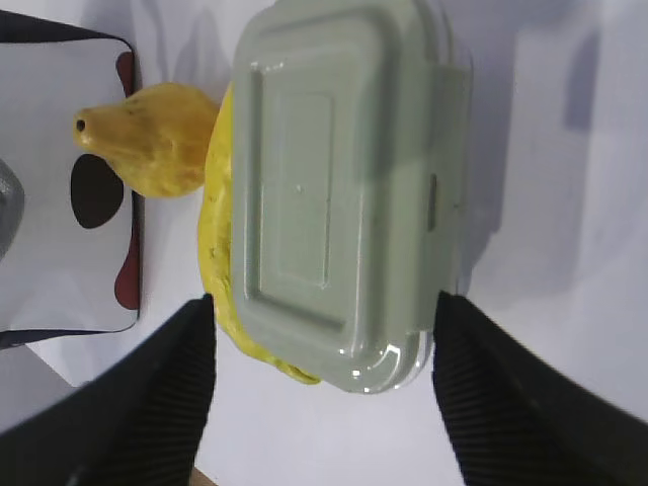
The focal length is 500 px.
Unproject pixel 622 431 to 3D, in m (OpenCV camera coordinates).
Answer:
(0.039, 0.027, 0.066)

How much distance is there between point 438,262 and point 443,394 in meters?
0.057

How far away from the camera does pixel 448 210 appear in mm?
161

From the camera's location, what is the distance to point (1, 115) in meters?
0.320

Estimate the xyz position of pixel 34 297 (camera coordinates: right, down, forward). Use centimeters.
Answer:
(-20.9, 5.2, 35.9)

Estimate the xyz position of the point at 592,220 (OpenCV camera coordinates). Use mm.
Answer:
(92, -2, 173)

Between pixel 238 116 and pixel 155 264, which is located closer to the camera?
pixel 238 116

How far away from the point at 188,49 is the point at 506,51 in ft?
0.757

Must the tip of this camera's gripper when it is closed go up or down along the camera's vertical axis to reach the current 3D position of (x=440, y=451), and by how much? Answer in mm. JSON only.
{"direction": "down", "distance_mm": 76}

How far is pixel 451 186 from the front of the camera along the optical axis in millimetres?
160

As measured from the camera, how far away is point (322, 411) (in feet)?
0.908

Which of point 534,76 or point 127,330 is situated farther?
point 127,330

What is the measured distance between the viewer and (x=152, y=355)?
8.9cm

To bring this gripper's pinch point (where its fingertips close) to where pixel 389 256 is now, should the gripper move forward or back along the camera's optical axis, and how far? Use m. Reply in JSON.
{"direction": "forward", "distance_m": 0.041}

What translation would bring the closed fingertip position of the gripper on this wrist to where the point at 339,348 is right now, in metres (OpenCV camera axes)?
(0.006, 0.018, 0.054)

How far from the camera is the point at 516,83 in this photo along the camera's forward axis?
7.38 inches

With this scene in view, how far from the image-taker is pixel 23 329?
1.226 feet

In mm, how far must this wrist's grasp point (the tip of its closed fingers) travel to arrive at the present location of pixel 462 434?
39

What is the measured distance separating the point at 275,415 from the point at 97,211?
19.7 centimetres

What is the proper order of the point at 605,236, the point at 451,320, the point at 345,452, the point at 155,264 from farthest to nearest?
the point at 155,264 → the point at 345,452 → the point at 605,236 → the point at 451,320

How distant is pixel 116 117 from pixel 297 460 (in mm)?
221

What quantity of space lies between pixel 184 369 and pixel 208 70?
0.886 ft

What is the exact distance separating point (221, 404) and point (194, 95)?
0.685ft

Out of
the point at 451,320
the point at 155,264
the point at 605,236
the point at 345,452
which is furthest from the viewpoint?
the point at 155,264

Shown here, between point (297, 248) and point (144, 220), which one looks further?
point (144, 220)

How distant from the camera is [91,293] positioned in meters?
0.382

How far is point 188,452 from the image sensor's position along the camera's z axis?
10.1cm
